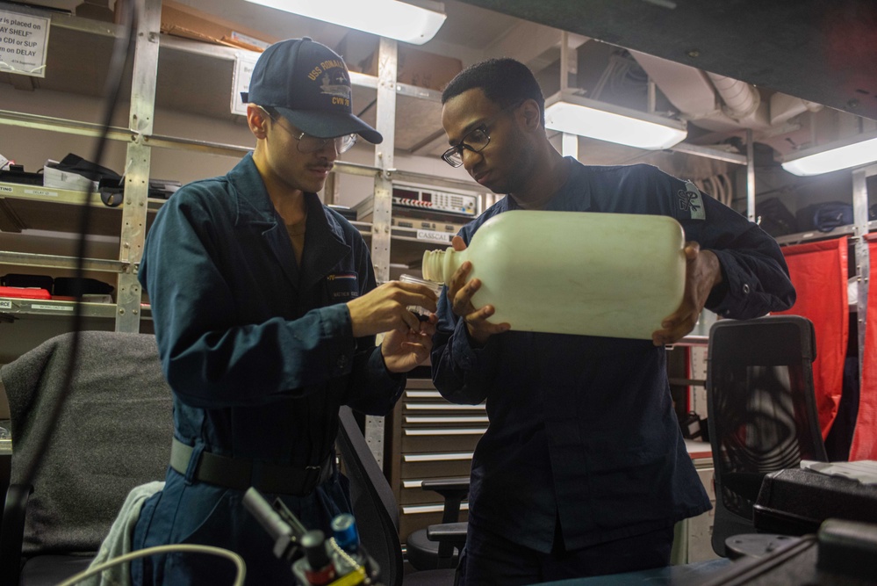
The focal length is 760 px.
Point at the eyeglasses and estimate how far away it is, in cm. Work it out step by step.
Pixel: (314, 141)
Endpoints: (259, 107), (349, 149)
Apparent size = √((349 − 259)² + (149 − 107)²) = 99 px
Physical size ≈ 15.6 cm
Depth = focal length × physical size / apparent size = 760 × 15.6 / 99 = 119.8 cm
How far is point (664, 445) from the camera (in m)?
1.187
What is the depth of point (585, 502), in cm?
114.0
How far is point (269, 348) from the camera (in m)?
0.985
